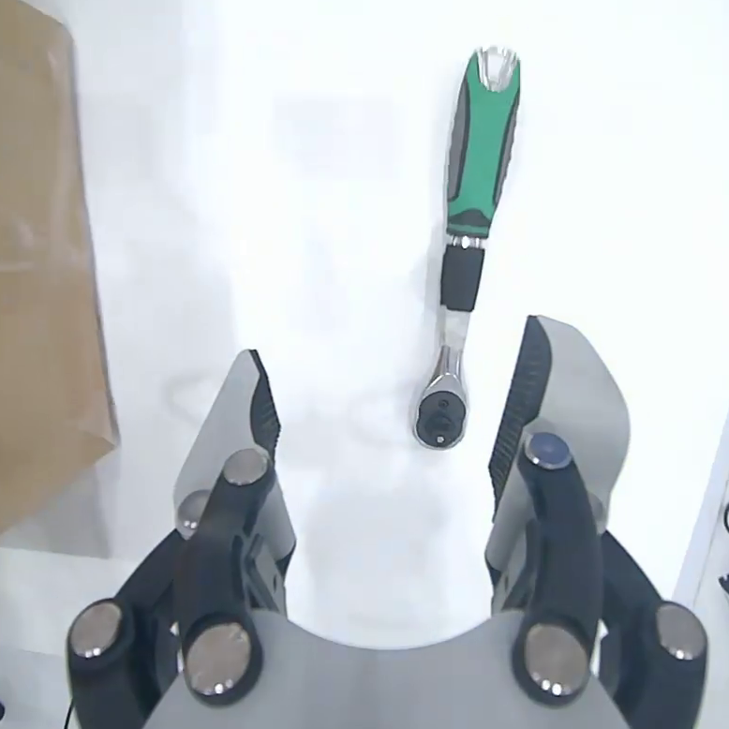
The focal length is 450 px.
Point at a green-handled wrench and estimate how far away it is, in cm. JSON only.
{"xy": [486, 108], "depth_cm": 20.4}
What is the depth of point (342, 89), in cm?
23.0
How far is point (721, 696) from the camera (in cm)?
102.1
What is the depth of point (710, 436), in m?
0.278
